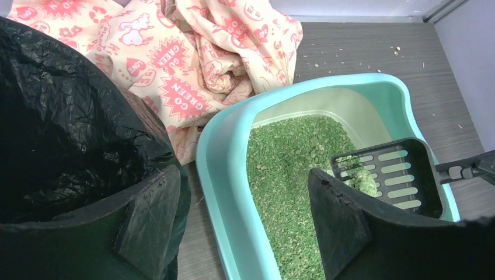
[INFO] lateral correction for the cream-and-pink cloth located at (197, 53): Left.
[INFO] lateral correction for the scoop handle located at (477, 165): Right.
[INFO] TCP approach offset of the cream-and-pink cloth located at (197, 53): 29 centimeters.
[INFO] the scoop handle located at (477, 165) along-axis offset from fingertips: 7 centimeters.
